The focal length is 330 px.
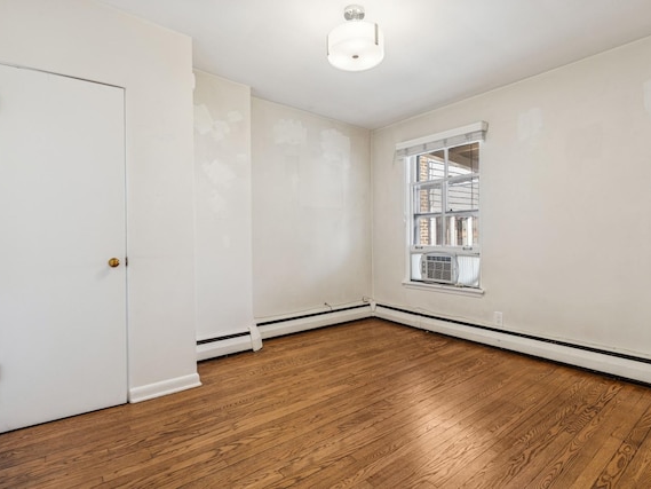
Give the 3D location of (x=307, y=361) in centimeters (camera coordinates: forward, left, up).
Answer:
(317, 17, -110)

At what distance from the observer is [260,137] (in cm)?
388

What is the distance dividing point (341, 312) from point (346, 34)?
131 inches

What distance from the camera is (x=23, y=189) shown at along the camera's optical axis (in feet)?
6.90

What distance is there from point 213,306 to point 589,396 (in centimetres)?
323

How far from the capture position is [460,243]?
13.0ft

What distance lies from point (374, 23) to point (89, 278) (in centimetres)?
259

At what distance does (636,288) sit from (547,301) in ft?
2.25

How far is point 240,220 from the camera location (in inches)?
138

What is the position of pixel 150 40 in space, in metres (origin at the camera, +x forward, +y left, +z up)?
(2.49, 1.28, 1.49)

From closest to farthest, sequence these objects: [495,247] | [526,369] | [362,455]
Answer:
[362,455] < [526,369] < [495,247]

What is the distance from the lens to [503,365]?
2.96 meters

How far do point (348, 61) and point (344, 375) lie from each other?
8.00 feet

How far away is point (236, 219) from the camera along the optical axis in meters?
3.49

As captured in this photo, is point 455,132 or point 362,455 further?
point 455,132

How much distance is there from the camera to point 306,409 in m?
2.27

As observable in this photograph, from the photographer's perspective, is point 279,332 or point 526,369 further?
point 279,332

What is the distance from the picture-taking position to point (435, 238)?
4.23 m

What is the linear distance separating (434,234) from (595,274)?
5.76 feet

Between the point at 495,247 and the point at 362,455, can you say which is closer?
the point at 362,455

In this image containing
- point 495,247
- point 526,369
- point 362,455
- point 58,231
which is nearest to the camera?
point 362,455

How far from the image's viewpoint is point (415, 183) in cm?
443

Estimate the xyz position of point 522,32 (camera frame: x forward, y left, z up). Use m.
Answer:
(2.52, -1.52, 1.63)
